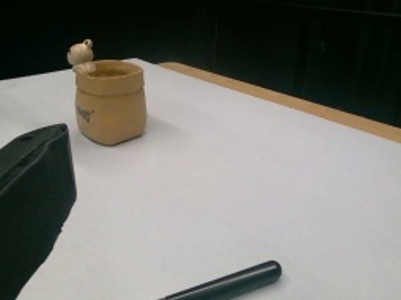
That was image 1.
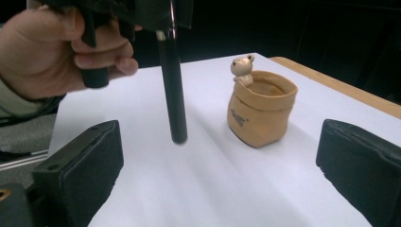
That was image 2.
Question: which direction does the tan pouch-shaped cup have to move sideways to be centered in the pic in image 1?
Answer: Right

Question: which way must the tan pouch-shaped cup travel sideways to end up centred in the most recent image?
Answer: Left

